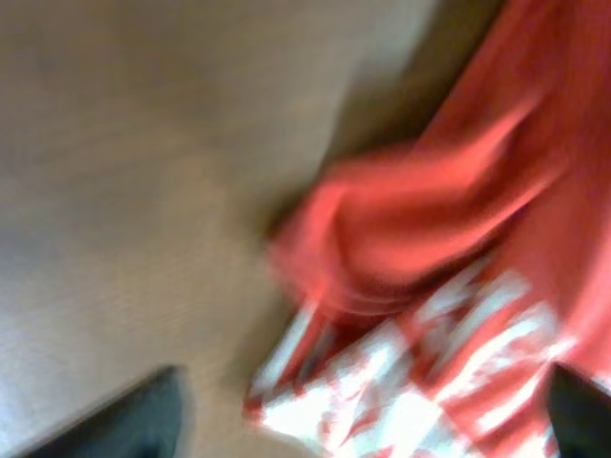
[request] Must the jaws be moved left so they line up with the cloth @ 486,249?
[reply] nope
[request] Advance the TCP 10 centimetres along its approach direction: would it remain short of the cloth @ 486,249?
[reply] nope
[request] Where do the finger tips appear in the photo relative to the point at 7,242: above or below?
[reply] below
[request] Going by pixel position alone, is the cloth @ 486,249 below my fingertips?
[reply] nope
